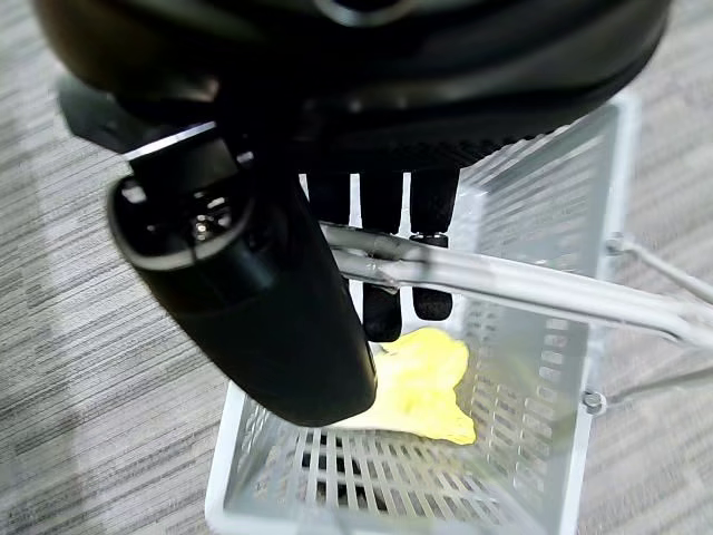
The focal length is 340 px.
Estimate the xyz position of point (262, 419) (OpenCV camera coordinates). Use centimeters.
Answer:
(-7.5, 11.5, 27.3)

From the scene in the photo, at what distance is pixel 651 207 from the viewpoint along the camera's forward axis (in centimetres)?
65.5

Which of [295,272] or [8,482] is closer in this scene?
[295,272]

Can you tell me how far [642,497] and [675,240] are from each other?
457 mm

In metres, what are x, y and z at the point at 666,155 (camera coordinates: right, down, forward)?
(0.641, -0.251, 0.685)

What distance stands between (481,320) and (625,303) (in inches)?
12.05

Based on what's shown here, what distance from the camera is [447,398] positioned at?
418 mm

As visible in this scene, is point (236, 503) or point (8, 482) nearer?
point (236, 503)

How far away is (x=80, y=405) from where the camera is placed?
621mm

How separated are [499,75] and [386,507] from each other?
30.9cm

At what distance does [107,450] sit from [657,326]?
30.57 inches

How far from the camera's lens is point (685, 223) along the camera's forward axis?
0.639 m

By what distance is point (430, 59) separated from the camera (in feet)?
0.144

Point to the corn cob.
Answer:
(418, 386)

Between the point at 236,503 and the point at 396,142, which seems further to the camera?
the point at 236,503

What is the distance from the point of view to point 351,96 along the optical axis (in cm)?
4.7

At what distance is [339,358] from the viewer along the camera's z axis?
0.275 feet

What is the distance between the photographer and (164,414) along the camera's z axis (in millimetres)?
606
